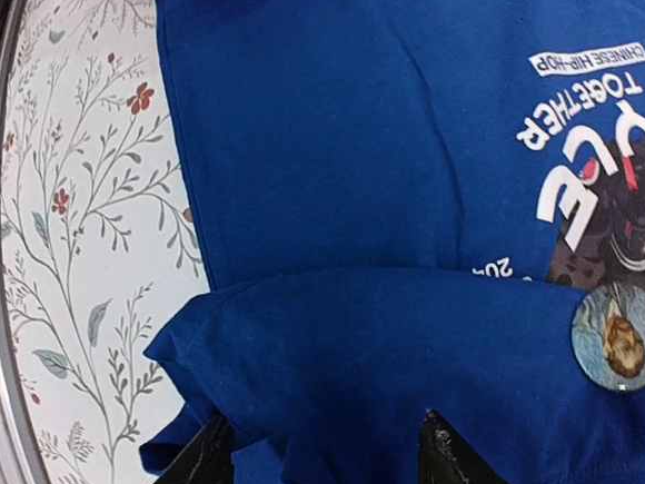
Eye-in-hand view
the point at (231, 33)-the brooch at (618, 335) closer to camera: the brooch at (618, 335)
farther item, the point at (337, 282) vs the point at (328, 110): the point at (328, 110)
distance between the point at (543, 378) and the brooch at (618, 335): 36 mm
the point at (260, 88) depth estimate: 171 mm
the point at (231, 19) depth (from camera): 181 mm
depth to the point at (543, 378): 115 mm
